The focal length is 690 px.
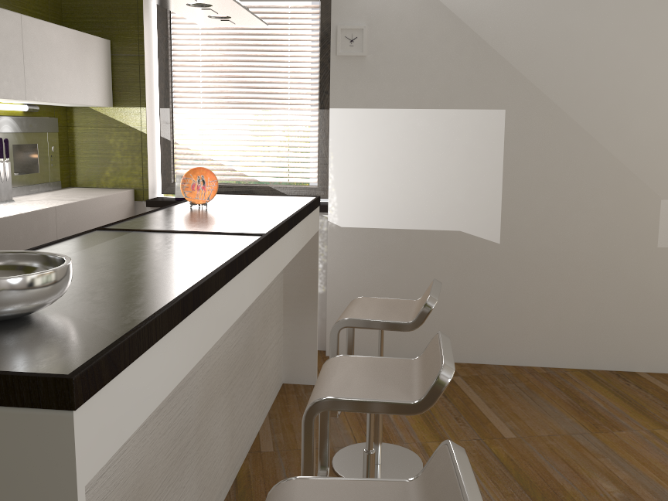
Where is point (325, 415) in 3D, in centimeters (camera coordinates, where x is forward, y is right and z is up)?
(243, -3, -58)

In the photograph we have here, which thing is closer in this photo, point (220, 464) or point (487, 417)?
point (220, 464)

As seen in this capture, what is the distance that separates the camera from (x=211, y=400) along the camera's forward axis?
102 inches

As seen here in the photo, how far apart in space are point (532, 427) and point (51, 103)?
3.31m

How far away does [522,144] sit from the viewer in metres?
4.26

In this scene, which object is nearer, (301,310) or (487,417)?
(487,417)

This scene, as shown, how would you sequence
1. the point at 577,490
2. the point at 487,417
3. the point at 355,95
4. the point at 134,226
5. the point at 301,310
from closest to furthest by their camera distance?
1. the point at 134,226
2. the point at 577,490
3. the point at 487,417
4. the point at 301,310
5. the point at 355,95

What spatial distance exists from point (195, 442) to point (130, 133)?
9.22 feet

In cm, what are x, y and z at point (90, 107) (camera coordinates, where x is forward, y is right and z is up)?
(463, -164, 96)

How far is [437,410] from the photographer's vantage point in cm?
376

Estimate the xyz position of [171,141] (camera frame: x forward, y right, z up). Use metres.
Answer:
(4.78, -1.13, 0.76)

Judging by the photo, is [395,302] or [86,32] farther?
[86,32]

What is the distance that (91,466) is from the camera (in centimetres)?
114

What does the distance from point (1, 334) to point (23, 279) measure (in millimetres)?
108

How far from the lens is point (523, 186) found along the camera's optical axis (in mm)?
4304

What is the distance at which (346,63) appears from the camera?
429cm

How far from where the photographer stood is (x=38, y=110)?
4.23 m

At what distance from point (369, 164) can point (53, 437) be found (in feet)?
11.4

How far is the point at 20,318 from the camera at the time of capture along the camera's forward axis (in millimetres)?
1380

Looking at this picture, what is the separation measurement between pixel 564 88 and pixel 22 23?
10.1 ft

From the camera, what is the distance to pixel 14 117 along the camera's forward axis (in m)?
4.02

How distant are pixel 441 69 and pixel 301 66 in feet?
3.19

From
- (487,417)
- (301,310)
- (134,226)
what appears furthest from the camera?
(301,310)
